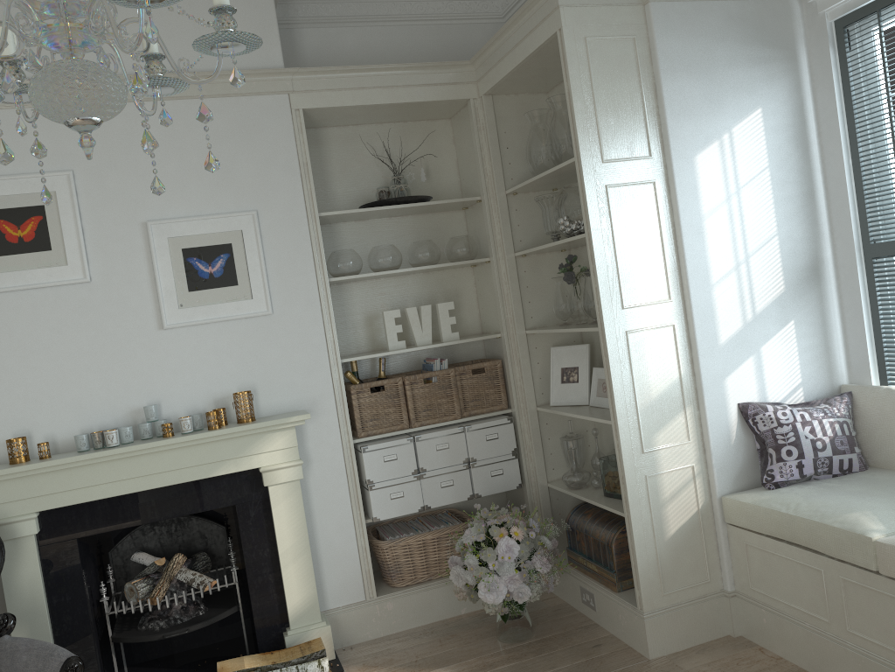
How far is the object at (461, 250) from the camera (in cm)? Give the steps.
Opposite edges: (445, 250), (476, 250)
Actual span: about 17.0 cm
Apparent span = 476 - 445 = 31 px
Focal length: about 780 px
Distance from the camera = focal length * actual span / apparent span = 780 * 17.0 / 31 = 427.7 cm
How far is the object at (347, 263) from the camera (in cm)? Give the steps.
Opposite edges: (326, 263), (362, 263)
Actual span: about 18.7 cm
Apparent span = 362 - 326 = 36 px
Distance from the camera = focal length * actual span / apparent span = 780 * 18.7 / 36 = 405.2 cm
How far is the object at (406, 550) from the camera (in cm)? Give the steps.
Opposite edges: (404, 519), (404, 583)
Actual span: about 34.0 cm
Apparent span = 583 - 519 = 64 px
Distance from the camera = focal length * actual span / apparent span = 780 * 34.0 / 64 = 414.4 cm
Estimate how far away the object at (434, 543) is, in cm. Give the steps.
Opposite edges: (434, 512), (434, 576)
Actual span: about 34.1 cm
Apparent span = 576 - 512 = 64 px
Distance from the camera = focal length * actual span / apparent span = 780 * 34.1 / 64 = 415.6 cm
